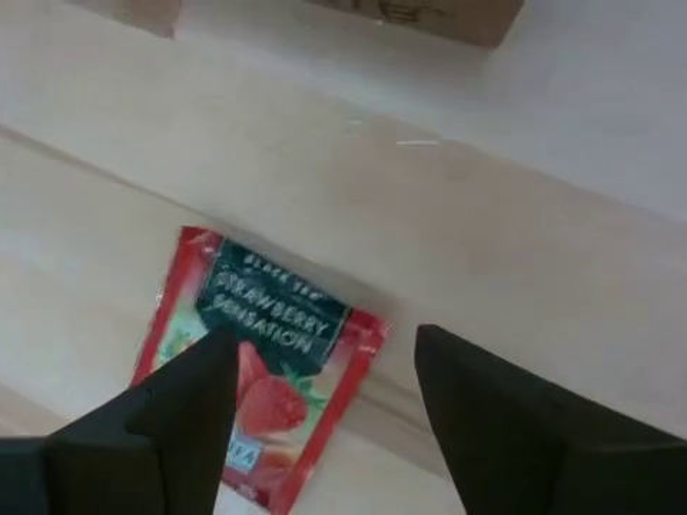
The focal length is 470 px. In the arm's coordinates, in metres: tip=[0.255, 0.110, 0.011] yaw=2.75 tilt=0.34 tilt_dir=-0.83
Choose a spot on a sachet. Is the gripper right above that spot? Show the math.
Sachet: pixel (269, 344)
Where the gripper would land: (345, 312)
Gap right in the image ≈ -0.021 m
Gap up in the image ≈ -0.011 m
Image right, in the arm's axes = (cos(yaw), sin(yaw)) = (cos(2.75), sin(2.75)) = (-0.924, 0.382)
Image up, in the arm's axes = (-sin(yaw), cos(yaw)) = (-0.382, -0.924)
Move = gap right · image right + gap up · image up = -0.021 · (-0.924, 0.382) + (-0.011) · (-0.382, -0.924) = (0.024, 0.002) m
Target = tip + move = (0.255, 0.110) + (0.024, 0.002) = (0.279, 0.112) m
Length of the move = √(0.024² + 0.002²) = 0.024 m
Lined up (within 0.02 m)? 0.024 ≥ 0.02, so no
